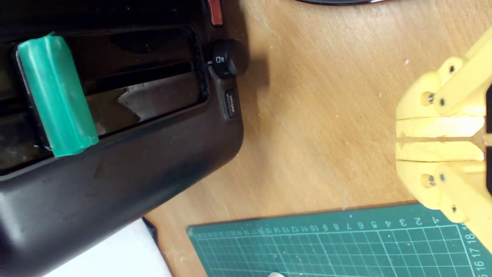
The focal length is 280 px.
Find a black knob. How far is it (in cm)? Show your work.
Location: (230, 58)
Opposite edges: (230, 39), (230, 77)
Apparent size = 77 − 39 = 38 px
Real size ≈ 3.5 cm
Distance from the camera = focal length × real size / apparent size = 280 × 3.5 / 38 = 25.8 cm
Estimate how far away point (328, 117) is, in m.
0.300
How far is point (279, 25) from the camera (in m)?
0.300
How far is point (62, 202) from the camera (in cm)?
18.3
